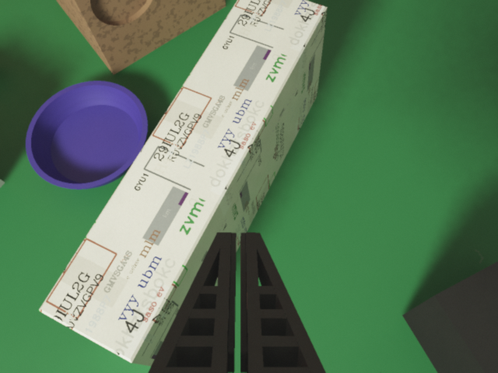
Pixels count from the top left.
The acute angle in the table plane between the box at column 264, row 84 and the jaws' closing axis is 64 deg.
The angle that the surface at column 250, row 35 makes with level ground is 0 deg.
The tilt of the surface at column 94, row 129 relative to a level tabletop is 0 deg.
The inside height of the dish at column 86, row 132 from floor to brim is 1.1 centimeters.
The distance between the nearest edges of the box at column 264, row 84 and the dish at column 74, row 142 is 2.7 centimeters.
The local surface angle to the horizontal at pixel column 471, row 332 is 0 deg.
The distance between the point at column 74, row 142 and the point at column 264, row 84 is 12.4 centimeters.
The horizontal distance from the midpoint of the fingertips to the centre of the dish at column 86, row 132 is 12.6 centimeters.
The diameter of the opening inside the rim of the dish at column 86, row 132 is 5.9 centimeters.
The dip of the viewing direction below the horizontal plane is 67 deg.
